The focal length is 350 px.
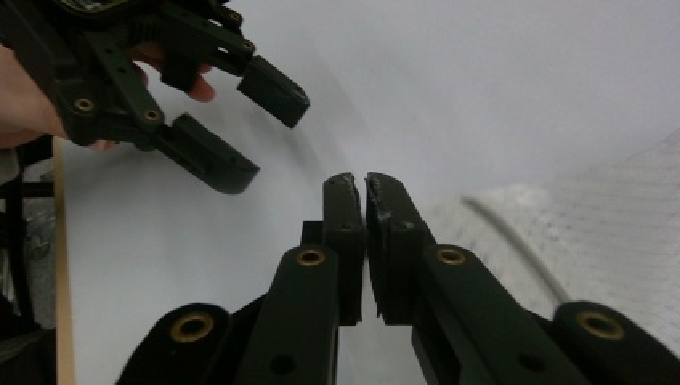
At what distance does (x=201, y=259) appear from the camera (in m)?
0.218

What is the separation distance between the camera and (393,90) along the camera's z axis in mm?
243

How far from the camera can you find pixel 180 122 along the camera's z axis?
14.2 centimetres

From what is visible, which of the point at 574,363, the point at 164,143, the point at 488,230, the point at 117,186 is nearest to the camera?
the point at 574,363

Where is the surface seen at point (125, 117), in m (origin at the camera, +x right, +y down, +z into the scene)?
(-0.085, -0.030, 0.138)

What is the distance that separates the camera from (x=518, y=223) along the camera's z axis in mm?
179

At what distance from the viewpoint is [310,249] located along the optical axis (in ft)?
0.246

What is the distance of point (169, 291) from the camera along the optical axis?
0.213 metres

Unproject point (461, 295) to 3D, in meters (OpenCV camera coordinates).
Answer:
(0.021, 0.018, 0.060)

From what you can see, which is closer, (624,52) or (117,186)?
(624,52)

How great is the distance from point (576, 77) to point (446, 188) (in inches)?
4.22

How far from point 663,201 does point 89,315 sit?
12.88 inches

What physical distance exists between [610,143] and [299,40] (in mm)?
235

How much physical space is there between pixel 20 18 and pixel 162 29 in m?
0.056

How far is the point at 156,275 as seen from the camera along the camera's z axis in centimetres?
22.1

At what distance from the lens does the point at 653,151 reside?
0.179 m
